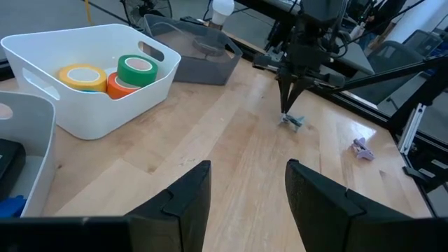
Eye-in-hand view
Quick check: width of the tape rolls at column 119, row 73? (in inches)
about 2.2 inches

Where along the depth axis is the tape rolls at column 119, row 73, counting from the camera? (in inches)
about 13.5 inches

